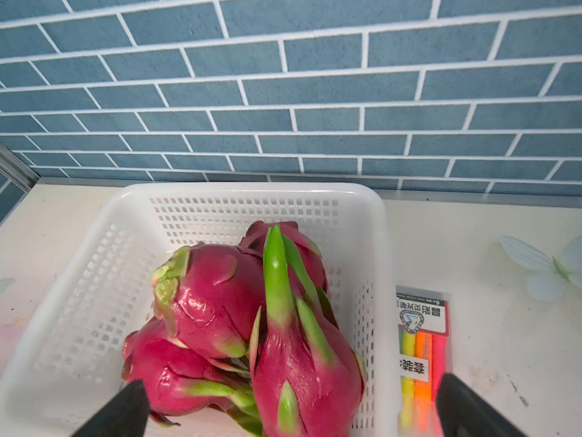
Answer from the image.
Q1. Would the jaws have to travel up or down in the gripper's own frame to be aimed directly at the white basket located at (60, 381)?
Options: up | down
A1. down

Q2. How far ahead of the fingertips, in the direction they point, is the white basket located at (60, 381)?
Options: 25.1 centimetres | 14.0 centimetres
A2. 14.0 centimetres

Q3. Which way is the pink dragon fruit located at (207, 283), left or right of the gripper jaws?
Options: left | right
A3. left

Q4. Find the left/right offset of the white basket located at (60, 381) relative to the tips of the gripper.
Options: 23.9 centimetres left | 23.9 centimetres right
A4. 23.9 centimetres left

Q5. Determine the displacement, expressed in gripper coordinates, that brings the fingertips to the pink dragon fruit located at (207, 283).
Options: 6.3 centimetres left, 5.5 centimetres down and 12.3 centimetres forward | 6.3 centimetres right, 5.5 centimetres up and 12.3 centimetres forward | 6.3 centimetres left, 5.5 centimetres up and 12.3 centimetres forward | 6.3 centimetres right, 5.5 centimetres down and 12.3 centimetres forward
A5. 6.3 centimetres left, 5.5 centimetres down and 12.3 centimetres forward

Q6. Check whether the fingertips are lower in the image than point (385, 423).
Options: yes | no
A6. no

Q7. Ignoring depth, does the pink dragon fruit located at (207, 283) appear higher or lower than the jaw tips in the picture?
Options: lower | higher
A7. higher

